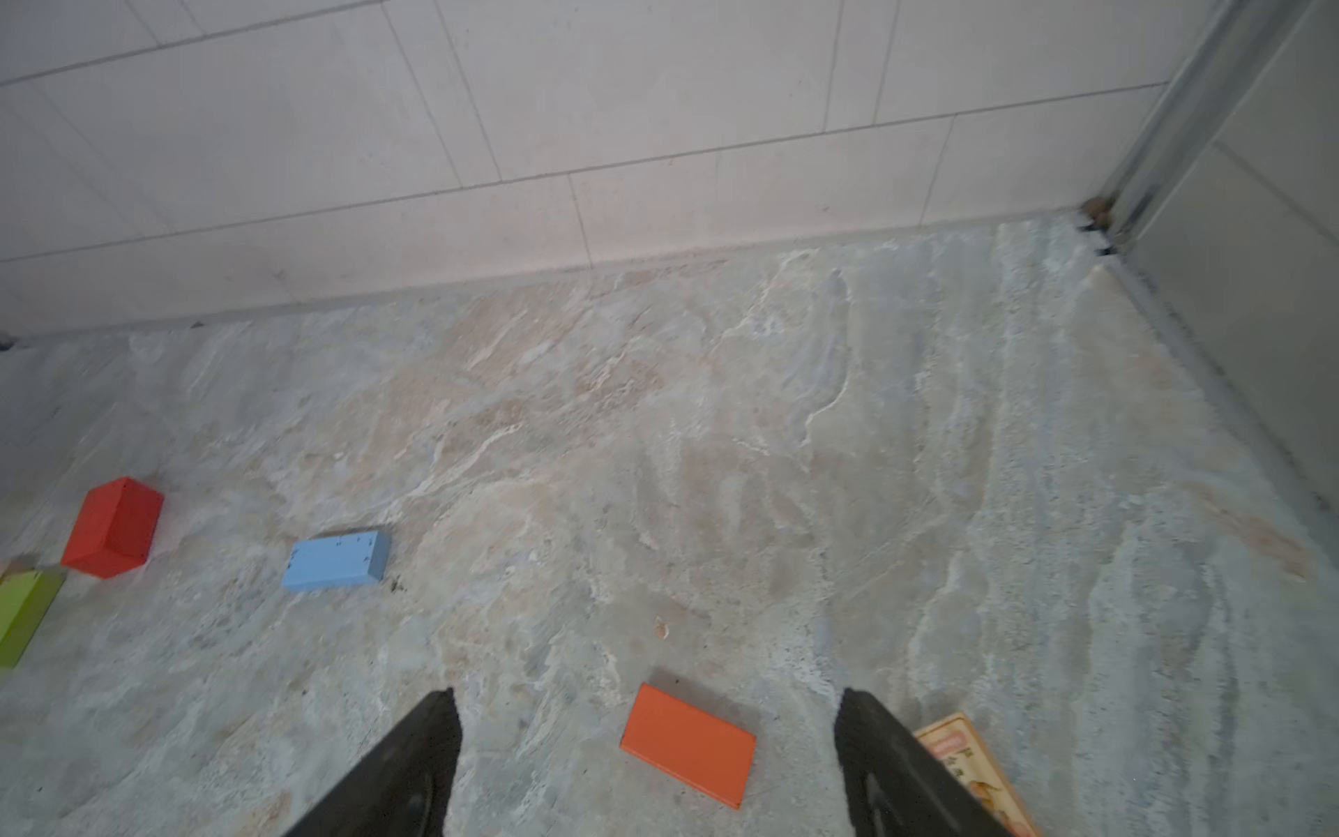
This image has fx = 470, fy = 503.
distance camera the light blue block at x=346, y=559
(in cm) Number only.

30.5

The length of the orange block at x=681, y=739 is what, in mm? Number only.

59

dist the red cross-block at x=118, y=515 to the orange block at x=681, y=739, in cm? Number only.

42.1

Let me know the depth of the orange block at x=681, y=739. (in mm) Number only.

226

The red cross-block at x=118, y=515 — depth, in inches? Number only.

13.3

